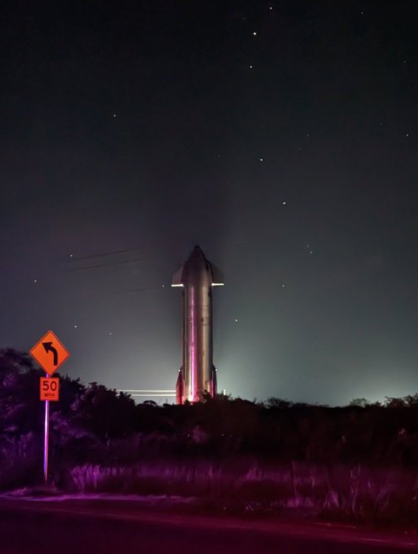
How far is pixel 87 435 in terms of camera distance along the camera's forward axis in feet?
113

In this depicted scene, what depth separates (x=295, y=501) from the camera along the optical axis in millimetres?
19049

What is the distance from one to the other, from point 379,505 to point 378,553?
187 inches

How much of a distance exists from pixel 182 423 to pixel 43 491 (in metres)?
19.3

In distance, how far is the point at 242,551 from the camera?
1259 cm

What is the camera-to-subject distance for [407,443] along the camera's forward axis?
3259 cm

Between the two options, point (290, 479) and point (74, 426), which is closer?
point (290, 479)

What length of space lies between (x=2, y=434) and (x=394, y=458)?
56.5 feet

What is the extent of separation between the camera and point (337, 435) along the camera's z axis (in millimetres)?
37465

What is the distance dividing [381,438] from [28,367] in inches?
631

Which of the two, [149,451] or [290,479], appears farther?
[149,451]

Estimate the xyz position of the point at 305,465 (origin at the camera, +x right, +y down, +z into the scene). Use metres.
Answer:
(2.91, 5.72, 25.80)

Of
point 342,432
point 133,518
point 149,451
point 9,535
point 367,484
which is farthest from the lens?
point 342,432

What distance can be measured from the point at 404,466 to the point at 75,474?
1011 centimetres

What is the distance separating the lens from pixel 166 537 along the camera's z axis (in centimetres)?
1419

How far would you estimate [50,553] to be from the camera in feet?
39.8

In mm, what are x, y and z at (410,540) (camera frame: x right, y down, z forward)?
(3365, 4413, 14251)

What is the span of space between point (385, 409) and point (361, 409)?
461cm

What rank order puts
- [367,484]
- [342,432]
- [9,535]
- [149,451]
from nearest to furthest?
[9,535], [367,484], [149,451], [342,432]

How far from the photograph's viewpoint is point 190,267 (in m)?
63.4

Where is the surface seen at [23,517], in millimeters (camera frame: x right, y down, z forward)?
(-3690, 4795, 16882)

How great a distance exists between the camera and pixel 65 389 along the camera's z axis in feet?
122

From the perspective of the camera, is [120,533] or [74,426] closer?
[120,533]
